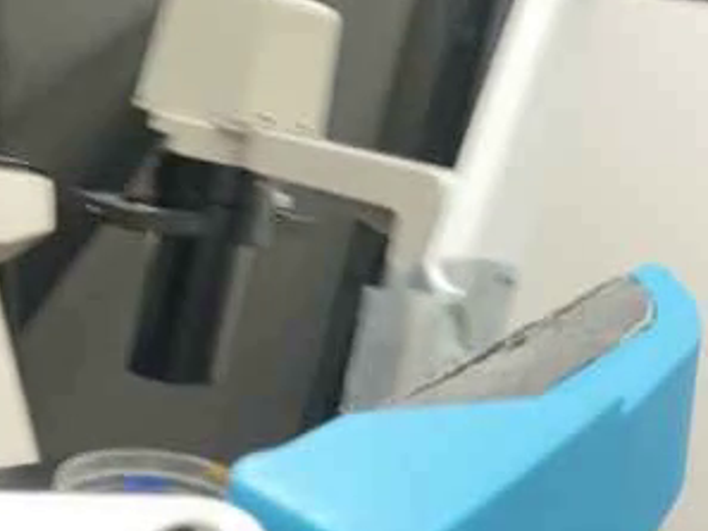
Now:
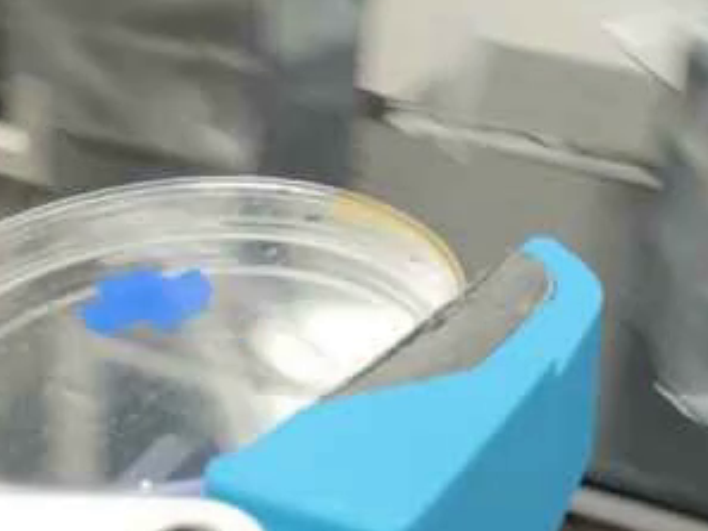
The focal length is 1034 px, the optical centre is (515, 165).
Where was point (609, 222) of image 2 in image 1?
out of view
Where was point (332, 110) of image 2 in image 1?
out of view
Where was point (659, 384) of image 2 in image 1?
out of view
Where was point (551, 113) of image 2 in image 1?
out of view
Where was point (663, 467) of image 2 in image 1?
out of view
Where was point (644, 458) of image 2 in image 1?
out of view
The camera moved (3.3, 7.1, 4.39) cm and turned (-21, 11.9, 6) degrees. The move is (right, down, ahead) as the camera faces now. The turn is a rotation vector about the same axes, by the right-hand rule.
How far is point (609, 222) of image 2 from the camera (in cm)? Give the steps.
Match in image 1: out of view, so can't triangulate
Estimated depth: about 47.3 cm
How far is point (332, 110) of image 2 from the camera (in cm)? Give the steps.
Match in image 1: out of view, so can't triangulate
Estimated depth: about 43.0 cm
